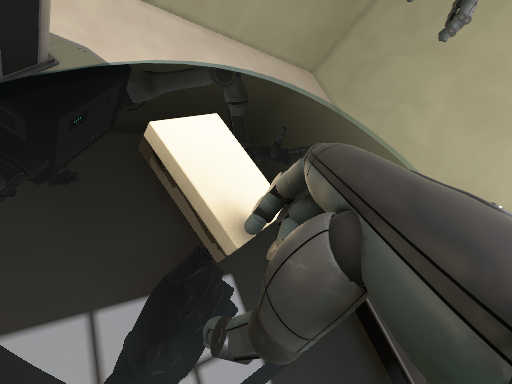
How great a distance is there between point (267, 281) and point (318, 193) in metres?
0.044

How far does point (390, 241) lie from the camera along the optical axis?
0.226 ft

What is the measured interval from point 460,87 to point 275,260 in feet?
9.437

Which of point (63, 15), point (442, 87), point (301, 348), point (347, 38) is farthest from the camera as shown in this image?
point (347, 38)

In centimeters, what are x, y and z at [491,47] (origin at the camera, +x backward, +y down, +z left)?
(-204.0, -114.8, -187.1)

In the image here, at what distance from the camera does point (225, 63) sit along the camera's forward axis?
2025 mm

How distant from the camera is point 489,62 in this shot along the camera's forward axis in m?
2.055

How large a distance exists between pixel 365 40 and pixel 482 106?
1.299m

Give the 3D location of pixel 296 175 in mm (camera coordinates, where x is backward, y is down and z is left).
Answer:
(-160, -10, -25)

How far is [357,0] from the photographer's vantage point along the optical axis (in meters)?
2.538

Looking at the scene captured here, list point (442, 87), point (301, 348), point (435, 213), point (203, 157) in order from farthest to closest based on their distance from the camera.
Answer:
point (442, 87) → point (203, 157) → point (301, 348) → point (435, 213)

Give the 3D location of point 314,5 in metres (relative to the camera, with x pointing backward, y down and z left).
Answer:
(-2.387, -1.734, -0.544)

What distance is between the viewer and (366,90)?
2.757m

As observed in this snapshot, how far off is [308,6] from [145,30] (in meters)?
1.558

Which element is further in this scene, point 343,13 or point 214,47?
point 343,13

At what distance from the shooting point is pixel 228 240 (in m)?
0.221

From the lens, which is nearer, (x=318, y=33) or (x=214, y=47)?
(x=214, y=47)

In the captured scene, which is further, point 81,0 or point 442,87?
point 442,87

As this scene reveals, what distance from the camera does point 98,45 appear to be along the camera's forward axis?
132.1cm

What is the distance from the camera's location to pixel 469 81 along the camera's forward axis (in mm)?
2151

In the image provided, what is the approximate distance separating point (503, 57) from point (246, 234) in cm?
283.4

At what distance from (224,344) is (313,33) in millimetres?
3138

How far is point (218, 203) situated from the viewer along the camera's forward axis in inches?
9.04
